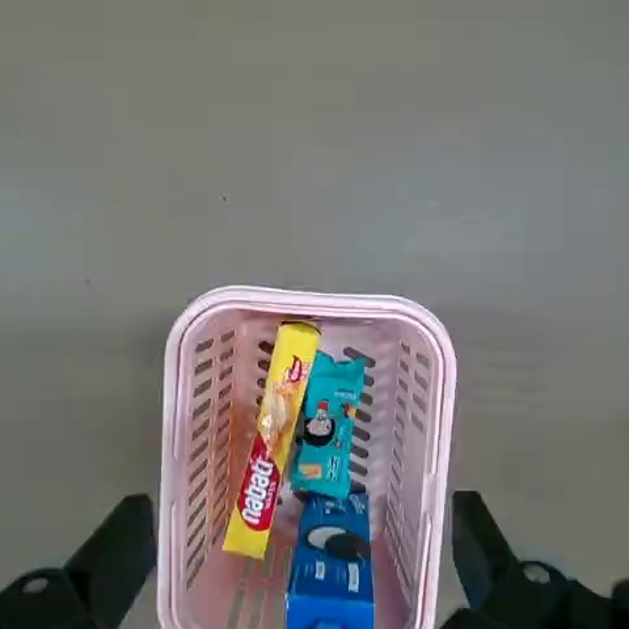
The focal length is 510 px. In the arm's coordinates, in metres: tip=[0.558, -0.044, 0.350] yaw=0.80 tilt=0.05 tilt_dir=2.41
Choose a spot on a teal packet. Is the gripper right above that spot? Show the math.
Teal packet: at (336, 383)
Spot straight below the gripper: (329, 352)
Error right in the image ≈ 0.006 m
Error up in the image ≈ -0.026 m
Image right, in the arm's axes = (cos(yaw), sin(yaw)) = (cos(0.80), sin(0.80)) = (0.697, 0.717)
Image up, in the arm's axes = (-sin(yaw), cos(yaw)) = (-0.717, 0.697)
Move = error right × image right + error up × image up = 0.006 × (0.697, 0.717) + (-0.026) × (-0.717, 0.697) = (0.023, -0.014) m
Target = tip + move = (0.558, -0.044) + (0.023, -0.014) = (0.581, -0.058) m
Length of the move = √(0.023² + (-0.014)²) = 0.027 m
Lined up (within 0.02 m)? 0.027 ≥ 0.02, so no
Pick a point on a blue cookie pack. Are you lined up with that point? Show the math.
Blue cookie pack: at (329, 595)
Spot straight below the gripper: (329, 352)
Error right in the image ≈ 0.002 m
Error up in the image ≈ -0.143 m
Image right, in the arm's axes = (cos(yaw), sin(yaw)) = (cos(0.80), sin(0.80)) = (0.697, 0.717)
Image up, in the arm's axes = (-sin(yaw), cos(yaw)) = (-0.717, 0.697)
Move = error right × image right + error up × image up = 0.002 × (0.697, 0.717) + (-0.143) × (-0.717, 0.697) = (0.104, -0.098) m
Target = tip + move = (0.558, -0.044) + (0.104, -0.098) = (0.662, -0.142) m
Length of the move = √(0.104² + (-0.098)²) = 0.143 m
Lined up (within 0.02 m)? 0.143 ≥ 0.02, so no
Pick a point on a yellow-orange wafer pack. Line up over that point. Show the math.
Yellow-orange wafer pack: at (298, 340)
Spot straight below the gripper: (329, 352)
Error right in the image ≈ -0.023 m
Error up in the image ≈ 0.021 m
Image right, in the arm's axes = (cos(yaw), sin(yaw)) = (cos(0.80), sin(0.80)) = (0.697, 0.717)
Image up, in the arm's axes = (-sin(yaw), cos(yaw)) = (-0.717, 0.697)
Move = error right × image right + error up × image up = -0.023 × (0.697, 0.717) + 0.021 × (-0.717, 0.697) = (-0.031, -0.002) m
Target = tip + move = (0.558, -0.044) + (-0.031, -0.002) = (0.527, -0.046) m
Length of the move = √((-0.031)² + (-0.002)²) = 0.031 m
Lined up already (within 0.02 m)? 0.031 ≥ 0.02, so no
